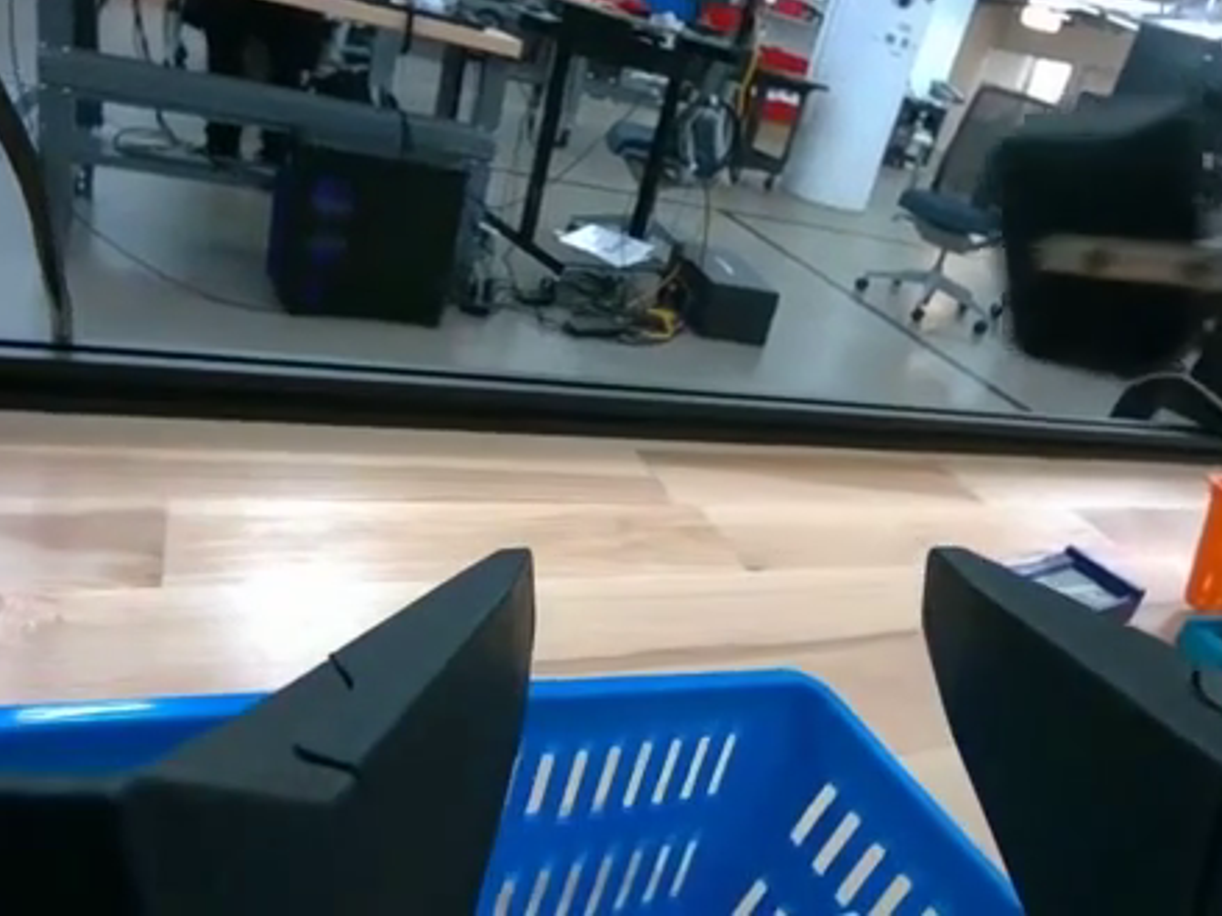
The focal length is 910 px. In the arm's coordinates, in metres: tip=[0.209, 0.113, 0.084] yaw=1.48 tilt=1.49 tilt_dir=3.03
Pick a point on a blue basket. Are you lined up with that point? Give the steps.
Blue basket: pixel (711, 794)
Where the gripper would land, going straight down: below the picture
Error right in the picture ≈ 0.022 m
Error up in the picture ≈ 0.040 m
Picture right, in the arm's axes = (cos(yaw), sin(yaw)) = (cos(1.48), sin(1.48)) = (0.091, 0.996)
Picture up, in the arm's axes = (-sin(yaw), cos(yaw)) = (-0.996, 0.091)
Move = error right × picture right + error up × picture up = 0.022 × (0.091, 0.996) + 0.040 × (-0.996, 0.091) = (-0.038, 0.026) m
Goal = tip + move = (0.209, 0.113) + (-0.038, 0.026) = (0.171, 0.139) m
Length of the move = √((-0.038)² + 0.026²) = 0.046 m
Lined up (within 0.02 m)? 0.046 ≥ 0.02, so no
